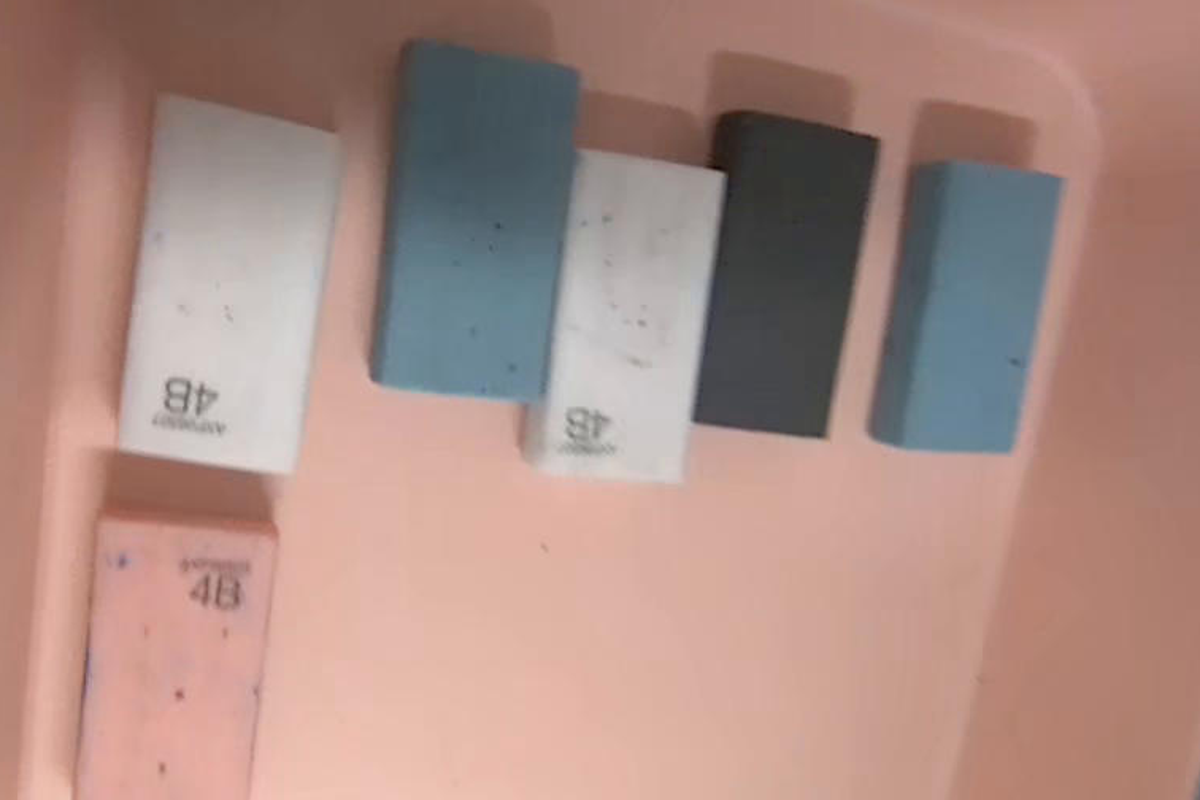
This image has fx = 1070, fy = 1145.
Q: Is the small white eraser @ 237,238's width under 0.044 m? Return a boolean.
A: True
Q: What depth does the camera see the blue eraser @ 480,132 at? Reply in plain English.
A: 0.144 m or so.
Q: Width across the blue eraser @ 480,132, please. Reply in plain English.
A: Approximately 0.025 m.
